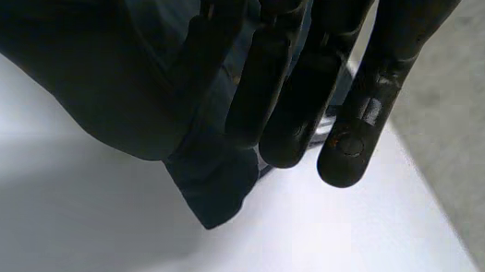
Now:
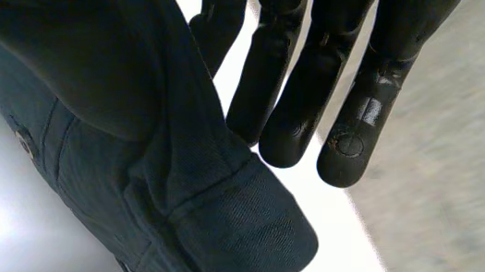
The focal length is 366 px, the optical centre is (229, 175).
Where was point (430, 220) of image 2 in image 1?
out of view
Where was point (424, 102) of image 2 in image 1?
out of view
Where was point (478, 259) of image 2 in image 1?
out of view
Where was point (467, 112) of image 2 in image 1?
out of view
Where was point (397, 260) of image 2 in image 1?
[462, 204]
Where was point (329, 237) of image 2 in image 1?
[388, 178]
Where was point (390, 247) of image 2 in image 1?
[452, 189]
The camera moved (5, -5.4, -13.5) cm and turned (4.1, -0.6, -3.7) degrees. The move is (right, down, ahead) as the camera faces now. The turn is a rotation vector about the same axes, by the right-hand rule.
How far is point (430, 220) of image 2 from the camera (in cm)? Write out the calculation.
Match in image 1: out of view, so can't triangulate
Depth by eye ≈ 66.9 cm
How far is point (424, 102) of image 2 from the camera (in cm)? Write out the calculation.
Match in image 1: out of view, so can't triangulate
Depth by eye ≈ 65.9 cm
